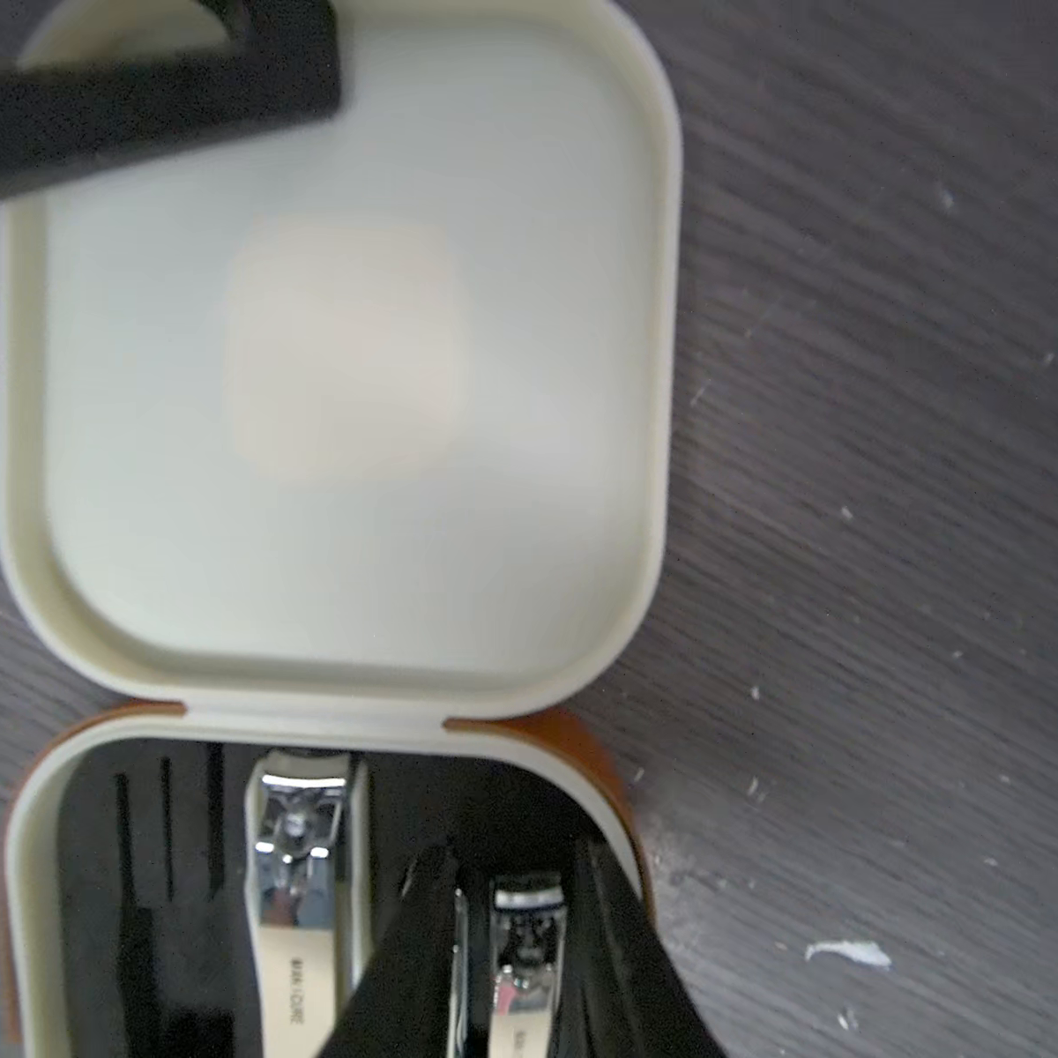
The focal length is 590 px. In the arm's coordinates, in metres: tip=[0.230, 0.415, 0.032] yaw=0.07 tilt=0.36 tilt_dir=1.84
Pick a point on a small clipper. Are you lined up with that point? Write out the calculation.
Small clipper: at (525, 963)
Going straight down, the gripper lands at: (550, 811)
Offset right in the picture ≈ -0.001 m
Offset up in the picture ≈ 0.007 m (measured in the arm's xy plane; from this camera angle, the point appears below the landing spot)
Picture right, in the arm's axes = (cos(yaw), sin(yaw)) = (cos(0.07), sin(0.07)) = (0.998, 0.070)
Picture up, in the arm's axes = (-sin(yaw), cos(yaw)) = (-0.070, 0.998)
Move = offset right × picture right + offset up × picture up = -0.001 × (0.998, 0.070) + 0.007 × (-0.070, 0.998) = (-0.001, 0.007) m
Target = tip + move = (0.230, 0.415) + (-0.001, 0.007) = (0.229, 0.422) m
Distance to move = √((-0.001)² + 0.007²) = 0.007 m
Lined up (within 0.02 m)? 0.007 < 0.02, so yes
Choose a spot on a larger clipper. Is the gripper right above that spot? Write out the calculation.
Larger clipper: at (298, 870)
Going straight down, the gripper lands at: (550, 811)
Offset right in the picture ≈ -0.040 m
Offset up in the picture ≈ 0.000 m
Picture right, in the arm's axes = (cos(yaw), sin(yaw)) = (cos(0.07), sin(0.07)) = (0.998, 0.070)
Picture up, in the arm's axes = (-sin(yaw), cos(yaw)) = (-0.070, 0.998)
Move = offset right × picture right + offset up × picture up = -0.040 × (0.998, 0.070) + 0.000 × (-0.070, 0.998) = (-0.040, -0.003) m
Target = tip + move = (0.230, 0.415) + (-0.040, -0.003) = (0.190, 0.412) m
Distance to move = √((-0.040)² + (-0.003)²) = 0.040 m
Lined up (within 0.02 m)? 0.040 ≥ 0.02, so no
